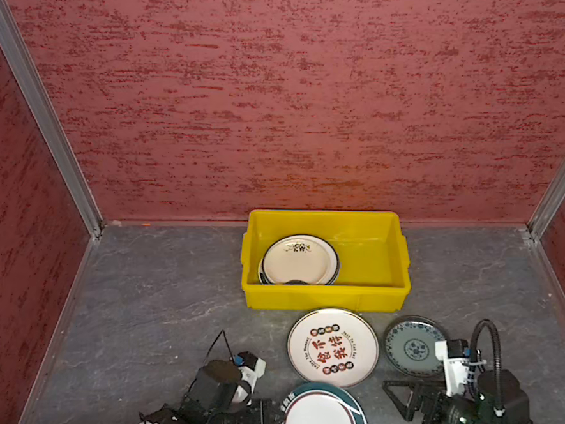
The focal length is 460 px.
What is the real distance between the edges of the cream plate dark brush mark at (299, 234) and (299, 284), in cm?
13.5
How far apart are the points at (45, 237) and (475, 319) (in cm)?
99.6
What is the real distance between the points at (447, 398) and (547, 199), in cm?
72.0
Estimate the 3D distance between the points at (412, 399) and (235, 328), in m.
0.454
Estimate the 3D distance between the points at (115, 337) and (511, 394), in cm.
79.6
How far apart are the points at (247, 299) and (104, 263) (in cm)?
40.4
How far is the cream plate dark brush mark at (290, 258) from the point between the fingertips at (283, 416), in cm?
39.2
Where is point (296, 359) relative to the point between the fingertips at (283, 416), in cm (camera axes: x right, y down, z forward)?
2.5, -8.3, 11.8
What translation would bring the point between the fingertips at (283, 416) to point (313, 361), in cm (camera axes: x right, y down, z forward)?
6.0, -7.7, 12.4
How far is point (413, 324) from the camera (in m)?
1.043
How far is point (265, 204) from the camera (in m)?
1.239
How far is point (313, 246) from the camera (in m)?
1.130
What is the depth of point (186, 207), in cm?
124.6
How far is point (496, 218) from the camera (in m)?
1.293
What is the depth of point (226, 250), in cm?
120.2
